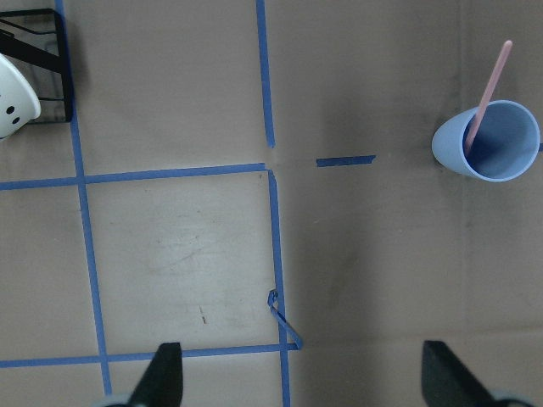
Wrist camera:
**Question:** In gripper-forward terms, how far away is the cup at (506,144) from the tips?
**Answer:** That'd be 11 in.

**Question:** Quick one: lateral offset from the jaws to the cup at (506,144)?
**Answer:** Roughly 9 in to the right for the cup at (506,144).

